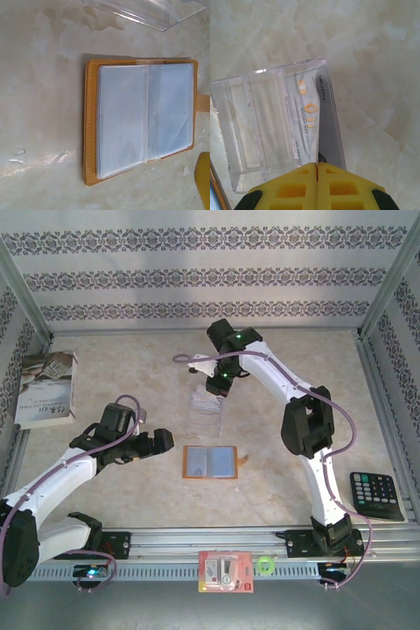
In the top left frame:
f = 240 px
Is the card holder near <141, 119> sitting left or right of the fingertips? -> Right
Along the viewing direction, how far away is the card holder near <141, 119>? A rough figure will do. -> 23 cm
